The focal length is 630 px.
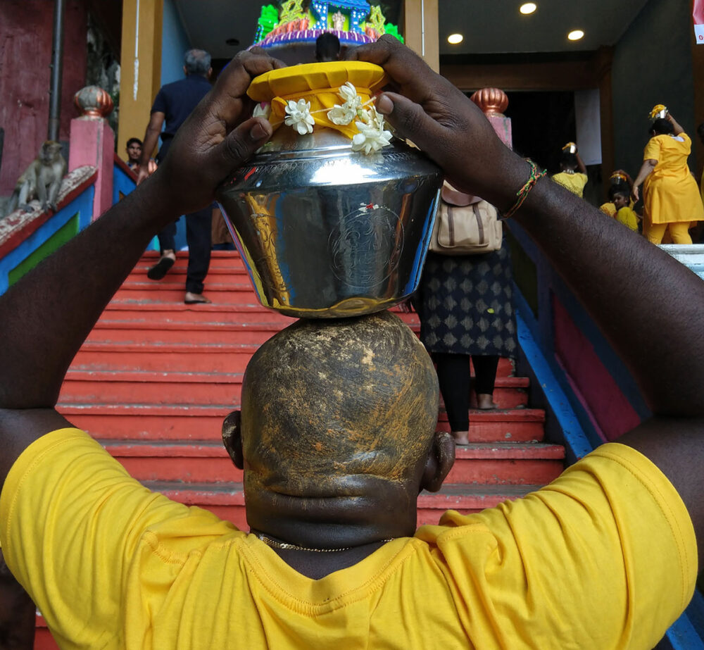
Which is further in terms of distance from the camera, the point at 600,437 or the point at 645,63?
the point at 645,63

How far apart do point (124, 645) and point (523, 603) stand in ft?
1.70

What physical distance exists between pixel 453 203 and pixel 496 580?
2378 mm

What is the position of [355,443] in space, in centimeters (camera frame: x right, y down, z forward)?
(1, 17, 89)

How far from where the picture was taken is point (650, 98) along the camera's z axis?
9.59 meters

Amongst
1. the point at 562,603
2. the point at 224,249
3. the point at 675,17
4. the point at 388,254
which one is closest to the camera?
the point at 562,603

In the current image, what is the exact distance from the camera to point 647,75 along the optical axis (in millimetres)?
9633

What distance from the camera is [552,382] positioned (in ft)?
12.0

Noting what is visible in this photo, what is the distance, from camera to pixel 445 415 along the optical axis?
3.47 meters

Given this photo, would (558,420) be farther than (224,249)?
No

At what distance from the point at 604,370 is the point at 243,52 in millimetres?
2704

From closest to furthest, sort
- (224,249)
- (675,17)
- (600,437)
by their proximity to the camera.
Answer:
(600,437), (224,249), (675,17)

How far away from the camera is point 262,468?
935 mm

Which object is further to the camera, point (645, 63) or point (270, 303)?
point (645, 63)

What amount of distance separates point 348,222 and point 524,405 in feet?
10.3

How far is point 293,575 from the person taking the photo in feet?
2.74

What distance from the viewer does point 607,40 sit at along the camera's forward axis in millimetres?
10500

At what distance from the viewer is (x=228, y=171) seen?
3.01 ft

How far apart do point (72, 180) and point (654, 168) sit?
530cm

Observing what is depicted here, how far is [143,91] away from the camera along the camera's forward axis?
768cm

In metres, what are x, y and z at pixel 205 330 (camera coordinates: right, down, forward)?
(-1.00, 0.04, 4.33)

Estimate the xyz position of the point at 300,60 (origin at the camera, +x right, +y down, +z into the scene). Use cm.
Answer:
(-13, -68, 163)

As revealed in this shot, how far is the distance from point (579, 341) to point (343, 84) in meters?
2.89
